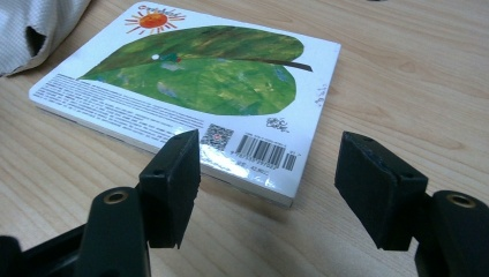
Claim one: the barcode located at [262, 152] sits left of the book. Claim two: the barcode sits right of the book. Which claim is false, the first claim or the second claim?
The first claim
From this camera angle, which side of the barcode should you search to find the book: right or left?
Left
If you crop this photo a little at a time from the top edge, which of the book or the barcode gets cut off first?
The book
